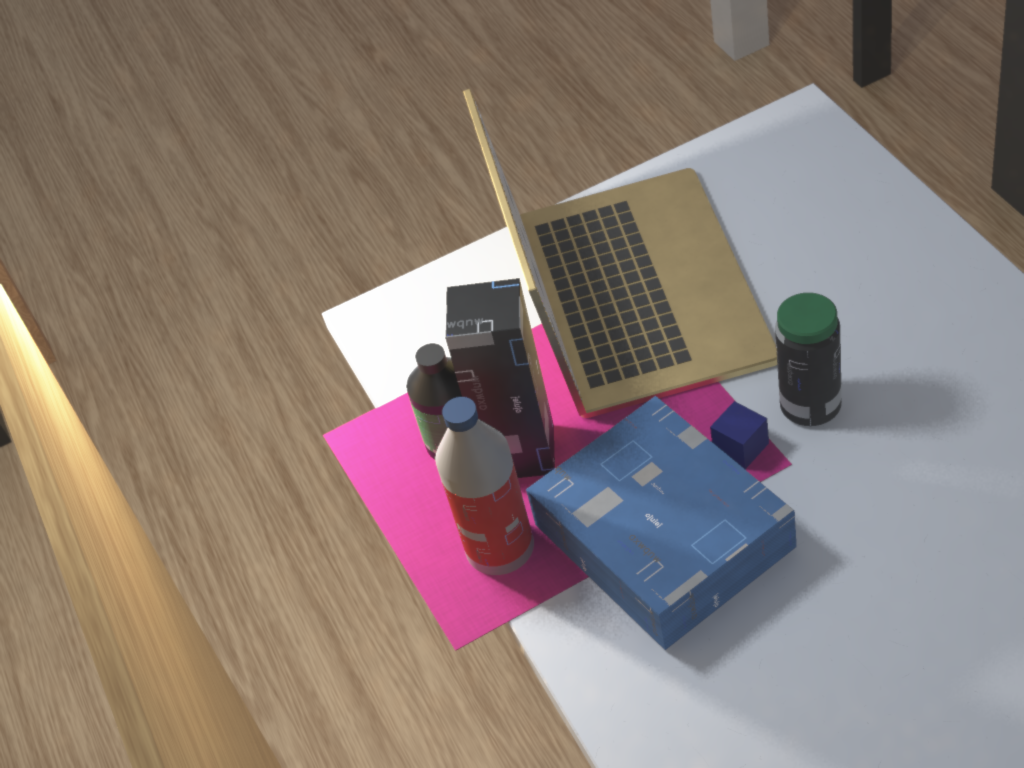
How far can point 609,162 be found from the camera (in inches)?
125.89

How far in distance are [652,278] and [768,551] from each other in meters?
0.398

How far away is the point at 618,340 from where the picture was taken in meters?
1.709

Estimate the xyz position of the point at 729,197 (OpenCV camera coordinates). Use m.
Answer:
(0.252, -0.216, 1.844)

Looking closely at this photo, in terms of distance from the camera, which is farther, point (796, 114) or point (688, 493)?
point (796, 114)

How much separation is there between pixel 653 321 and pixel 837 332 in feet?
0.827

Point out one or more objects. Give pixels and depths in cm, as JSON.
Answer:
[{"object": "box", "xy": [662, 520], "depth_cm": 148.6}, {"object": "cube", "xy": [740, 433], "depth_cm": 156.3}]

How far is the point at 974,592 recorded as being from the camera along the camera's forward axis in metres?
1.453

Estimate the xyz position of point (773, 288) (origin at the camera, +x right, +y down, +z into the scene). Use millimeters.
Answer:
(286, -104, 1739)

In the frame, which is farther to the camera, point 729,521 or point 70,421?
point 70,421

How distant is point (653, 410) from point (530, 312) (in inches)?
10.14

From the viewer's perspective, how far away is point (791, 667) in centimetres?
143.4

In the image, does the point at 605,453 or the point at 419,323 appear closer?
the point at 605,453

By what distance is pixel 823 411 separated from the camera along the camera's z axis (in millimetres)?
1585

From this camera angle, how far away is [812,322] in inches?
59.47

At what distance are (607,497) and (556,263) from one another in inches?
14.87

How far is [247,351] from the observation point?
3019 millimetres

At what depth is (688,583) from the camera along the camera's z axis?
1436 millimetres
